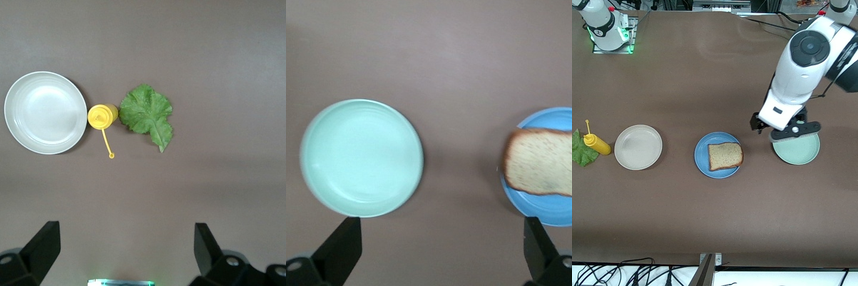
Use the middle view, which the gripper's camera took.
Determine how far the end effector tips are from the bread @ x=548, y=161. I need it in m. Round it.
0.32
